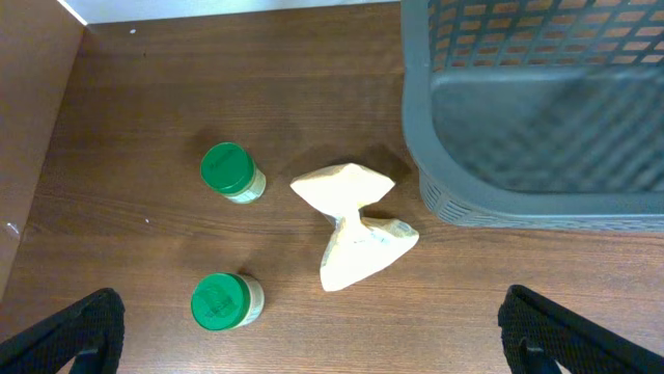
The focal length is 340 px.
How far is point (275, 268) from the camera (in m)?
0.481
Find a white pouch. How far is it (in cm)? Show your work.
Location: (353, 234)
Endpoints: (339, 164), (374, 272)
Span in pixels = √((374 - 339)² + (272 - 164)²) = 114 px
Physical span ≈ 14.6 cm
Depth = focal length · physical span / span in pixels = 340 · 14.6 / 114 = 43.5 cm
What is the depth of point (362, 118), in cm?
53.3
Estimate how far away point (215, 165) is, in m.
0.447
